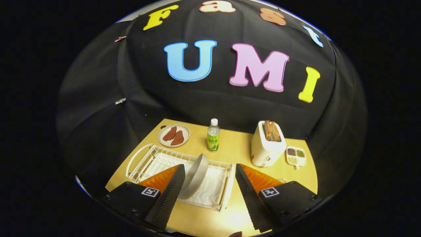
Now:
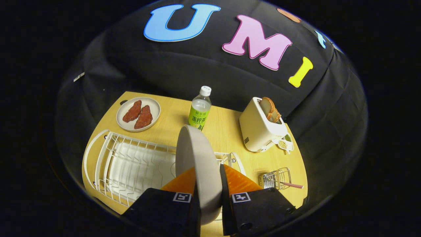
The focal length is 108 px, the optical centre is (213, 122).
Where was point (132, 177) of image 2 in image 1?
hidden
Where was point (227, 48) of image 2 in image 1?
[234, 81]
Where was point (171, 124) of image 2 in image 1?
[197, 144]
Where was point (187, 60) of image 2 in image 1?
[206, 95]
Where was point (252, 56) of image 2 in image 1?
[255, 84]
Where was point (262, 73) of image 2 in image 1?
[270, 97]
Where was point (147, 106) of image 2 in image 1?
[180, 131]
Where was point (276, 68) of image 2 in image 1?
[281, 89]
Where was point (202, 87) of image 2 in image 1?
[212, 120]
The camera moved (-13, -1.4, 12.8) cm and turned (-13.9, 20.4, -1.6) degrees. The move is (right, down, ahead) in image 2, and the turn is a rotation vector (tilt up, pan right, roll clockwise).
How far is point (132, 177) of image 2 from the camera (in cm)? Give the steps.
Match in image 1: hidden, so can't triangulate
Estimated depth ~ 20.5 cm
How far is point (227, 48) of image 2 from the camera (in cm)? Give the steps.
Match in image 1: (234, 81)
Lens distortion: too large to triangulate
Estimated depth ~ 37.2 cm
